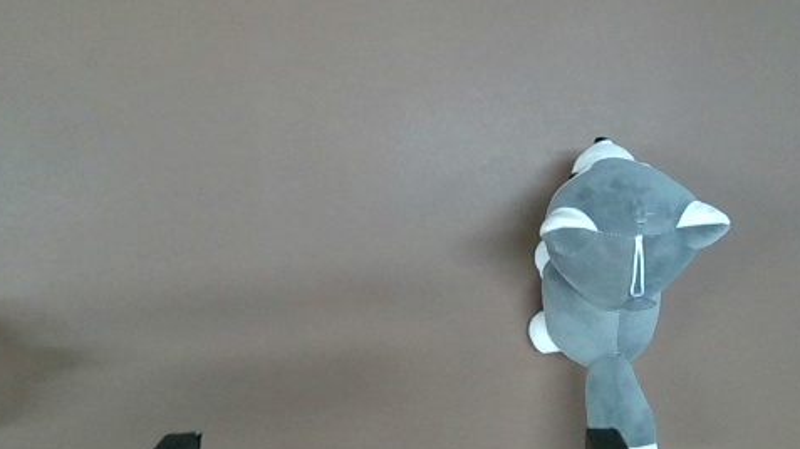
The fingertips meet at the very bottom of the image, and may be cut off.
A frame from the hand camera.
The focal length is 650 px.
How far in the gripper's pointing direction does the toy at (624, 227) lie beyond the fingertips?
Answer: 31.0 centimetres
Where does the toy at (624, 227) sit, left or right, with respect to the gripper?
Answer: right
